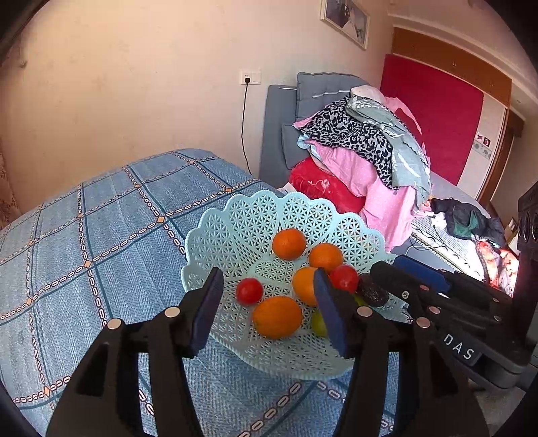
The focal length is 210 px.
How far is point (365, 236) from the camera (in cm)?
23.5
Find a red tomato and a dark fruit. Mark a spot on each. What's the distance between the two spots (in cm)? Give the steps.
Red tomato: at (249, 291), depth: about 17.7 cm
Dark fruit: at (370, 291), depth: about 15.6 cm
Difference across the image: about 10.6 cm
Depth difference = 17.7 - 15.6 = 2.1 cm
Total distance = sqrt(difference across the image^2 + depth difference^2) = sqrt(10.6^2 + 2.1^2) = 10.8 cm
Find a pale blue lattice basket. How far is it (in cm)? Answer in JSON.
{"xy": [232, 238], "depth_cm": 22.6}
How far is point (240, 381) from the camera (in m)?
0.133
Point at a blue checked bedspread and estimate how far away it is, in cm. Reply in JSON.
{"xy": [98, 254], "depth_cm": 20.4}
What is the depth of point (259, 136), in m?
1.483
